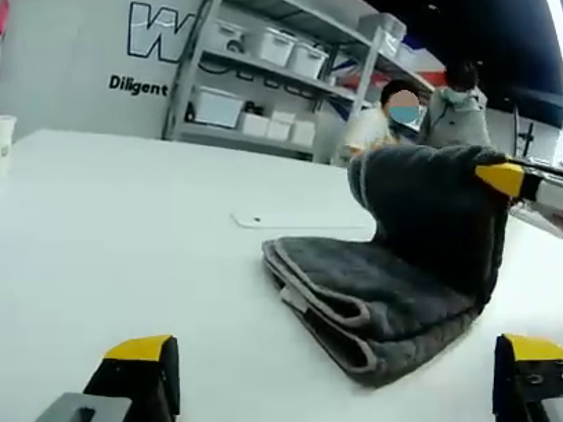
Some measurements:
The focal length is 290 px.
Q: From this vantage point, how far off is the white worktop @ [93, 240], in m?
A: About 0.246 m
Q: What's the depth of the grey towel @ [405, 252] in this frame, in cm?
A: About 30.6 cm
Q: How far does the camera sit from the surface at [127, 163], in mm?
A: About 523 mm
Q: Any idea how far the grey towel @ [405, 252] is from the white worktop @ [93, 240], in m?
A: About 0.333 m
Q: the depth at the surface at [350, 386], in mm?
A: About 159 mm
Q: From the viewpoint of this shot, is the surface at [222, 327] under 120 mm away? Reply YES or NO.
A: NO
